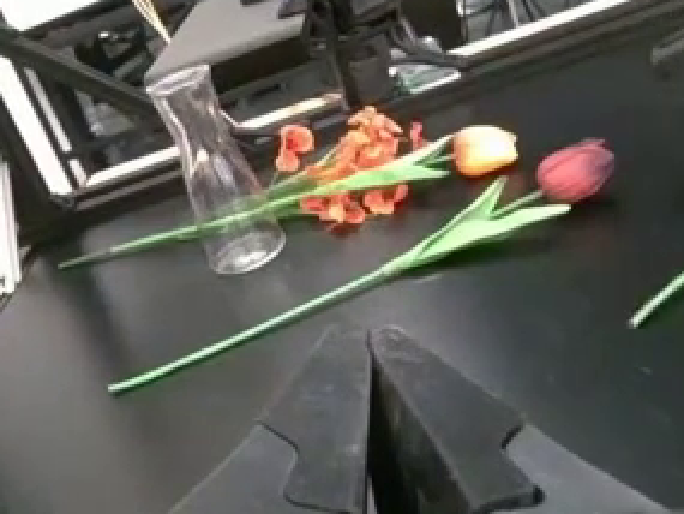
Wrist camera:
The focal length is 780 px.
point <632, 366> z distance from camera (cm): 36.0
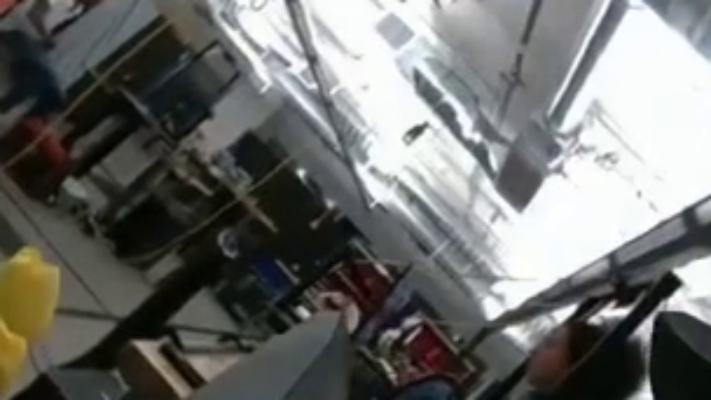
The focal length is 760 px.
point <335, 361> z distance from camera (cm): 9.3
